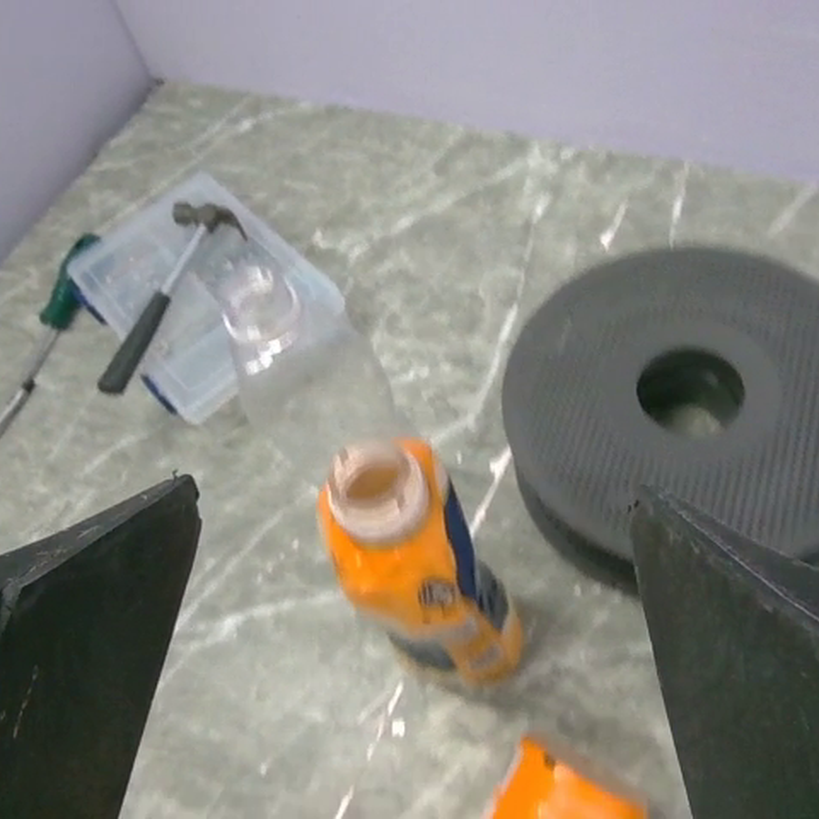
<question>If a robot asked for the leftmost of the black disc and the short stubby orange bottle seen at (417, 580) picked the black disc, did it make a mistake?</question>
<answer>yes</answer>
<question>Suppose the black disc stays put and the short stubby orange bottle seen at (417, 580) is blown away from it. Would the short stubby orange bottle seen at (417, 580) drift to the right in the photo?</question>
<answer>no</answer>
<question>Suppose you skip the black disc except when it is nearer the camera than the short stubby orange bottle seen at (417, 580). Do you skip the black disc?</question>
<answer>yes</answer>
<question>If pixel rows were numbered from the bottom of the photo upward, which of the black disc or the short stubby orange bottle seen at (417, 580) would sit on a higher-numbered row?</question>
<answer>the black disc</answer>
